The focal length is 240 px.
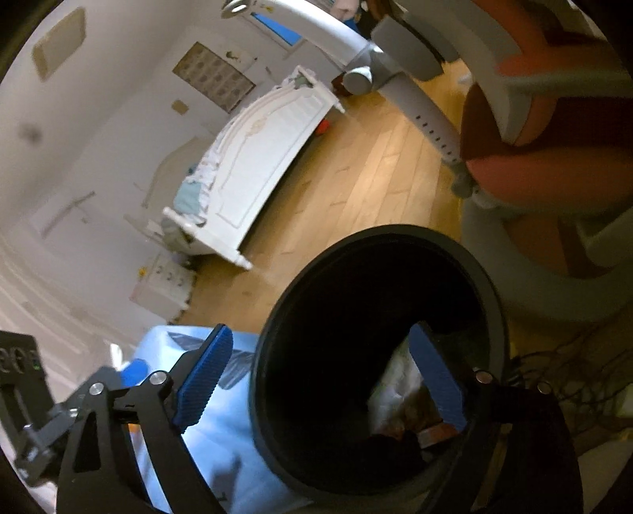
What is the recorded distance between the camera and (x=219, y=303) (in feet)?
5.805

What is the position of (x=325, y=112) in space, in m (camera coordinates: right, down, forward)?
(0.078, -1.505, 2.126)

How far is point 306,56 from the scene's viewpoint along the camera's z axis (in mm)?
2499

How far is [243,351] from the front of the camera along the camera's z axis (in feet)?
1.076

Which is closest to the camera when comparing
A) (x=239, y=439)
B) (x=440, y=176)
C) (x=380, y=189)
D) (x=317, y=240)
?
(x=239, y=439)

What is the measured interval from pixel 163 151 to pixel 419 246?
153.46 inches

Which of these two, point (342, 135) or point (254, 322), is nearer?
point (254, 322)

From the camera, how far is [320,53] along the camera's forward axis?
7.809 feet

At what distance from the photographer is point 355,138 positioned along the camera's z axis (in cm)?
162.8

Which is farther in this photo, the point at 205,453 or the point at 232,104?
the point at 232,104

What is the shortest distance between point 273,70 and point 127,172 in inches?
103.46

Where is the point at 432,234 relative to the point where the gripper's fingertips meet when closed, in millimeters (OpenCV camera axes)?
(114, -66, 99)

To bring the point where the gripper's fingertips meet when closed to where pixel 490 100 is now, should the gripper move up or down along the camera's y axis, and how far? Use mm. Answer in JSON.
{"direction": "up", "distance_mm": 272}

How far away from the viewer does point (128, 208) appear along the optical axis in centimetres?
258.4

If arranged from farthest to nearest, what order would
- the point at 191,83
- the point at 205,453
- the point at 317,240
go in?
1. the point at 191,83
2. the point at 317,240
3. the point at 205,453

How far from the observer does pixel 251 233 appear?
80.11 inches

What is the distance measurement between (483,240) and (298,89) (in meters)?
2.208

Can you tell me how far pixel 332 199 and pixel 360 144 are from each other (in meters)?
0.509

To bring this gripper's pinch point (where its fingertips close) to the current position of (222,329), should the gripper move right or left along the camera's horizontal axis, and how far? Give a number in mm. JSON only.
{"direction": "left", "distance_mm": 46}

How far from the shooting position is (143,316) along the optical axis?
89.98 inches

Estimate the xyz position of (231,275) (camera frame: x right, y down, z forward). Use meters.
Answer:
(-0.684, 0.097, 1.866)

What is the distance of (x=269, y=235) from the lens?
5.626 feet

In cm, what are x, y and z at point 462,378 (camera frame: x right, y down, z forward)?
(5.4, 4.3, 7.3)

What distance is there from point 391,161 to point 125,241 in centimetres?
322.0

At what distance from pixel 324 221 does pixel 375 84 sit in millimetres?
984

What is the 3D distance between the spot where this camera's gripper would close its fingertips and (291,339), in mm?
200

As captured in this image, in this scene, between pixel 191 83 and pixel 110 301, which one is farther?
pixel 191 83
